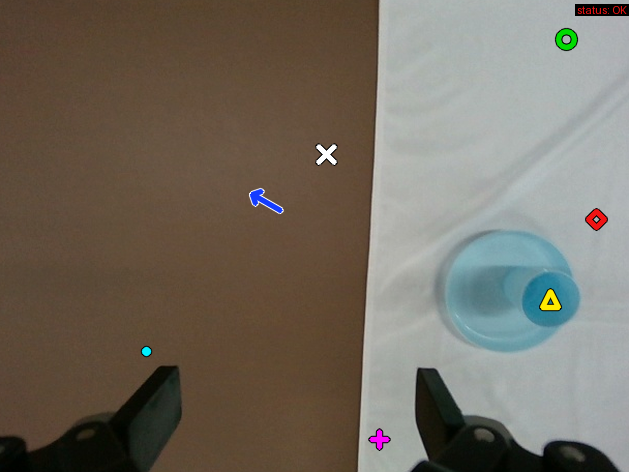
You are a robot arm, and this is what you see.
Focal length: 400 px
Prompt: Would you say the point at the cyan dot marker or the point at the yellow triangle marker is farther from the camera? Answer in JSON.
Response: {"value": "point at the cyan dot marker"}

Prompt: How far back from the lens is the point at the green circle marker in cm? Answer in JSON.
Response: {"value_cm": 54.6}

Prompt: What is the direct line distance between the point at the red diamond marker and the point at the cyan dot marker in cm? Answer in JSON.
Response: {"value_cm": 72.5}

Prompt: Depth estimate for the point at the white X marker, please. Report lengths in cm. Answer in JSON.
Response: {"value_cm": 59.6}

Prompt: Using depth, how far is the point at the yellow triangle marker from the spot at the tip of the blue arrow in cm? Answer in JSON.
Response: {"value_cm": 43.8}

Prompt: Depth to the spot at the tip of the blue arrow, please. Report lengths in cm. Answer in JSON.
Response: {"value_cm": 61.3}

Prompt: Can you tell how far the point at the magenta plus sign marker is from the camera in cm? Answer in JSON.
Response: {"value_cm": 64.2}

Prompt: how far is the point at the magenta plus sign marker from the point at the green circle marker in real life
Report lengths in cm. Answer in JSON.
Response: {"value_cm": 65.6}

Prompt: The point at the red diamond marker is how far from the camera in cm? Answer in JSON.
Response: {"value_cm": 57.1}

